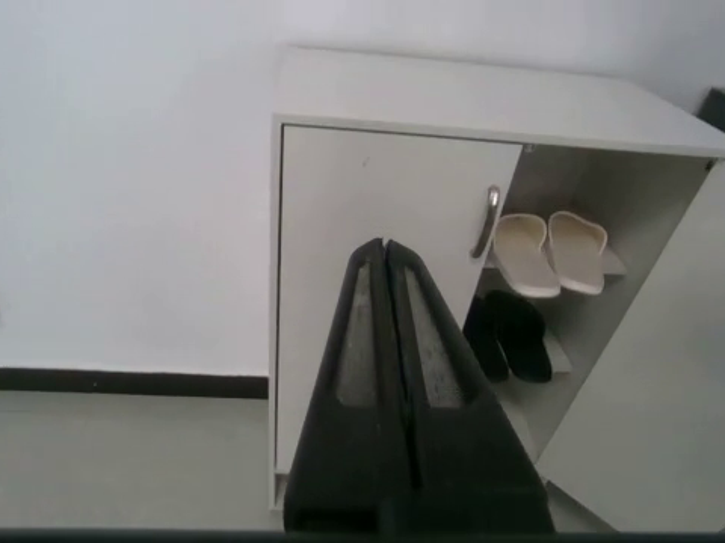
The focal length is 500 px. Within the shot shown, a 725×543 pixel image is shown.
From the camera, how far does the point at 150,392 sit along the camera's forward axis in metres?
1.011

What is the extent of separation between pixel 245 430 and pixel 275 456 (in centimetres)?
26.3

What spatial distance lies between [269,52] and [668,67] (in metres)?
0.565

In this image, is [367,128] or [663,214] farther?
[663,214]

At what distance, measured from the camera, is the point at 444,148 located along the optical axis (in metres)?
0.472

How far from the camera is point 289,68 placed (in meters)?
0.553

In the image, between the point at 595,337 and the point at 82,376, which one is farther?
the point at 82,376

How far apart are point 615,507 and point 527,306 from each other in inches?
13.61

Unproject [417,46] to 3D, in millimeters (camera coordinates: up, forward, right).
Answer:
(305, 672, 73)

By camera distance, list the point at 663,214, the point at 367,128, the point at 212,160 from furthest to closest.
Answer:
the point at 212,160 > the point at 663,214 > the point at 367,128

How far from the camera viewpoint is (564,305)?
83.3 centimetres

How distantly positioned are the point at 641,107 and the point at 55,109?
76.9 cm

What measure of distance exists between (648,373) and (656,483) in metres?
0.192

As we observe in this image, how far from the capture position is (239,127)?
0.714 metres

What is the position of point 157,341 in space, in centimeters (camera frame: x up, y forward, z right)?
(-13.7, 94.5, -39.9)

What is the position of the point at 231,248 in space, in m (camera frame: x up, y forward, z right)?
(0.040, 0.834, -0.223)

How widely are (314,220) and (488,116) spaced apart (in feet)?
0.656

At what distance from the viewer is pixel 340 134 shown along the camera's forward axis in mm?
448

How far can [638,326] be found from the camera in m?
0.654

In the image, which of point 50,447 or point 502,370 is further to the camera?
point 50,447

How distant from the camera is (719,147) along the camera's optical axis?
1.670 ft

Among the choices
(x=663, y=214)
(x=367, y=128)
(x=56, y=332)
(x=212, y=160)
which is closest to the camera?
(x=367, y=128)

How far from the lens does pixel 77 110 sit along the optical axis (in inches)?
26.88
